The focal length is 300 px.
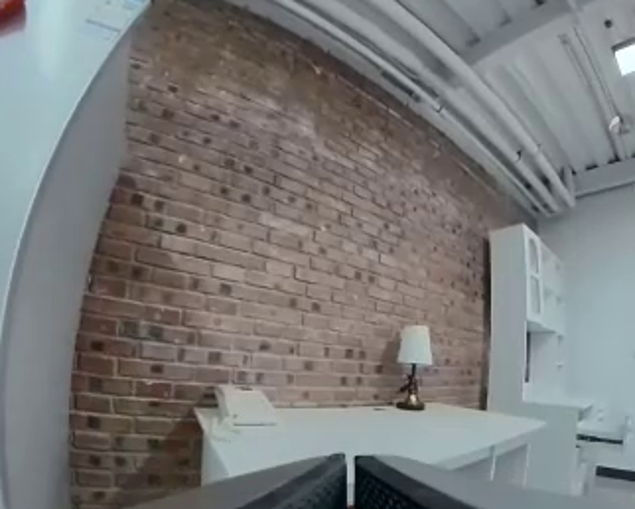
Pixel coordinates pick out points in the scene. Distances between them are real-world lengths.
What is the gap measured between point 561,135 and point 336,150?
7.054 ft

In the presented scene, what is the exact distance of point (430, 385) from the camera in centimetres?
139.3

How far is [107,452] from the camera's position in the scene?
26.17 inches

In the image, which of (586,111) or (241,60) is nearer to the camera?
(241,60)

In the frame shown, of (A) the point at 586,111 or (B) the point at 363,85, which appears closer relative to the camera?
(B) the point at 363,85

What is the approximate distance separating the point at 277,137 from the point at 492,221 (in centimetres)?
174.0

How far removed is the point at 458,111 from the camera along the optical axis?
177.7 cm

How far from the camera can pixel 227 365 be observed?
3.031ft

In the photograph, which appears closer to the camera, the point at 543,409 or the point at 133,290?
the point at 133,290

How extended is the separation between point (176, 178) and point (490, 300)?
6.498 feet

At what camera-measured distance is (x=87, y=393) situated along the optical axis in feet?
2.268

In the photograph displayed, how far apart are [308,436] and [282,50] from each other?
1622 mm

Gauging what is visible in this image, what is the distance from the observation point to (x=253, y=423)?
2.302ft

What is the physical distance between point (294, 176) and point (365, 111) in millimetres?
662

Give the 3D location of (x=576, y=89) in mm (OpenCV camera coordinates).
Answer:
(1791, -1284, 1622)

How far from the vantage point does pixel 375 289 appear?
1333mm

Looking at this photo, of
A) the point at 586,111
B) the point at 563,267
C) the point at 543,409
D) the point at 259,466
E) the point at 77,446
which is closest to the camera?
the point at 259,466

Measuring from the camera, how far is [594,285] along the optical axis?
6.681 feet

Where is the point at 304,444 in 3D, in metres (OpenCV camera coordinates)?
(-0.036, 0.435, 0.597)

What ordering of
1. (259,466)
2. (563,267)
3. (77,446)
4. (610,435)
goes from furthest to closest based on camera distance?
(563,267) > (610,435) > (77,446) > (259,466)

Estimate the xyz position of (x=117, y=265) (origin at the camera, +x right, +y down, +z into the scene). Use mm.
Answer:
(-607, 13, 830)

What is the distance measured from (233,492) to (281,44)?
1716 millimetres

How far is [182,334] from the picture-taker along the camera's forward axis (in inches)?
34.61
